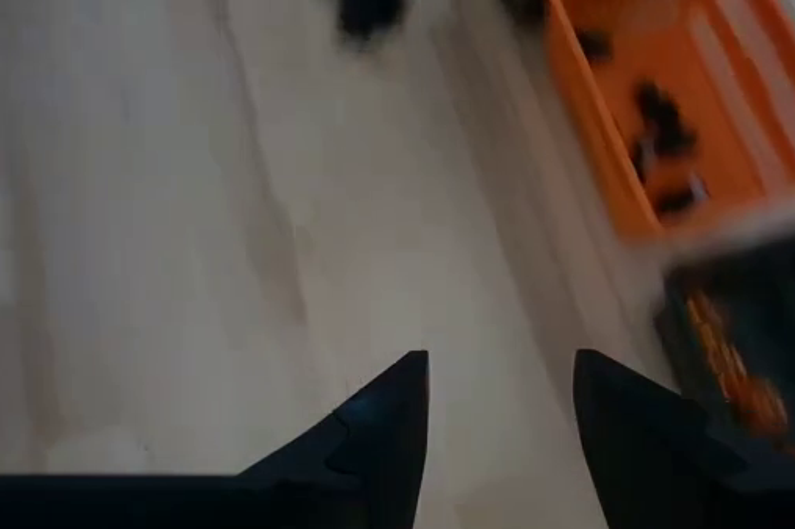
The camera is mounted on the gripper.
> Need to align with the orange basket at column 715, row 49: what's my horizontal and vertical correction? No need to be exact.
0.14 meters right, 0.08 meters up
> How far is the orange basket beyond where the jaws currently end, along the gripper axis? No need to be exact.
0.23 meters
